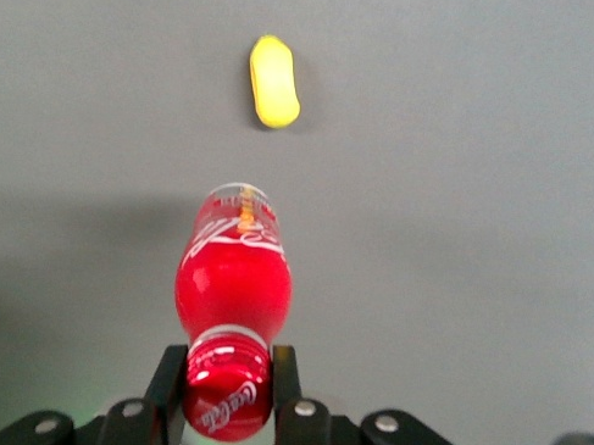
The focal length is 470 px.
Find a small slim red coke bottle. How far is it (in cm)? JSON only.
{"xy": [232, 284], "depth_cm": 17.6}
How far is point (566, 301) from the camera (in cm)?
58.0
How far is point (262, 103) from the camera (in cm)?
43.7
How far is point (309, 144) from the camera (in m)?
0.50
